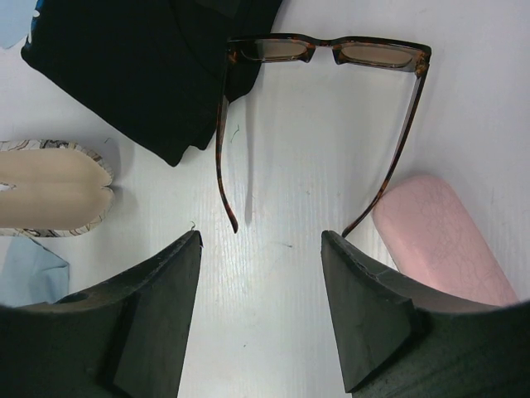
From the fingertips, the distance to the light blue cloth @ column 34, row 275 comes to 13.6 inches.
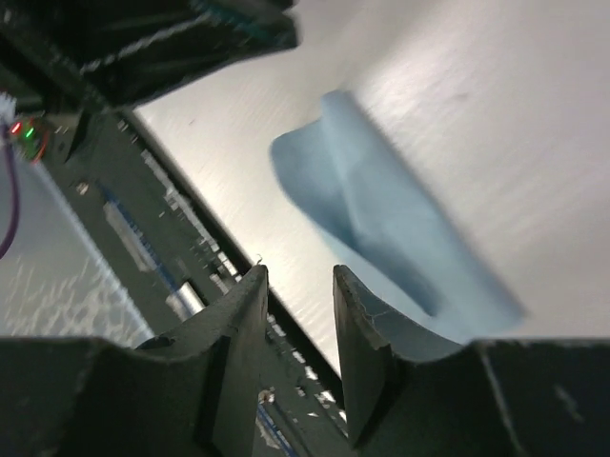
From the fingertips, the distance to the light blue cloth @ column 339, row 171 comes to 2.7 inches.
